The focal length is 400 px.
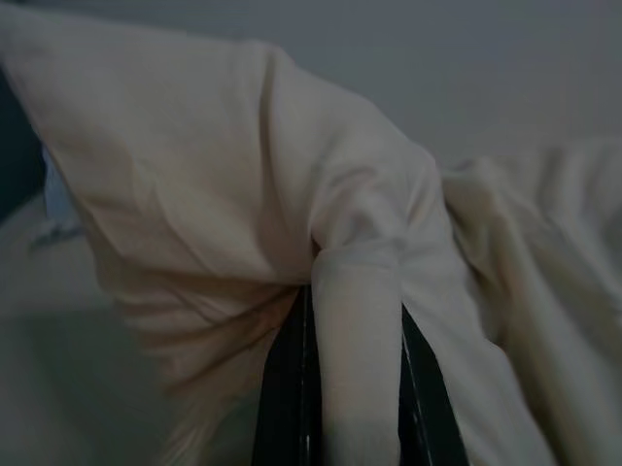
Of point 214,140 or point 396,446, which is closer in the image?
point 396,446

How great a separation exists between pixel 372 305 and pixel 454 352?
60mm

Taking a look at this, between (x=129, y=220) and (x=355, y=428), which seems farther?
(x=129, y=220)

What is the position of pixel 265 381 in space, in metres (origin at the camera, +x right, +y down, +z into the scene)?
(-0.009, 0.027, 0.071)

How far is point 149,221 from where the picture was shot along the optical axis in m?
0.107

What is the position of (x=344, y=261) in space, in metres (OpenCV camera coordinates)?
(0.006, 0.006, 0.078)

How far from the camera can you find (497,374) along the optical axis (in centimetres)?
12.7

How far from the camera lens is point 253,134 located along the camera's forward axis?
114mm

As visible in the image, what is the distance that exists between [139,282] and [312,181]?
5.9cm

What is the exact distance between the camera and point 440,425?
64 millimetres

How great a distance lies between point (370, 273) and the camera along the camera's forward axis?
7.6cm

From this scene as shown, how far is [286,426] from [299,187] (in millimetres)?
59

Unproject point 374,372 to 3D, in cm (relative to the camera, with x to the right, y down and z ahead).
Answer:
(1.0, 2.4, 6.8)

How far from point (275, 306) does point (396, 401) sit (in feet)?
0.174

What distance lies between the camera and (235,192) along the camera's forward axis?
4.33 inches

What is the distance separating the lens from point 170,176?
0.355 feet

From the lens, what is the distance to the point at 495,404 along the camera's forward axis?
11.9 cm

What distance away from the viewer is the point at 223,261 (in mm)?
107

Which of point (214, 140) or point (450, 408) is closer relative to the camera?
point (450, 408)

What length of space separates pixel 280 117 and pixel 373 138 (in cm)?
2.9
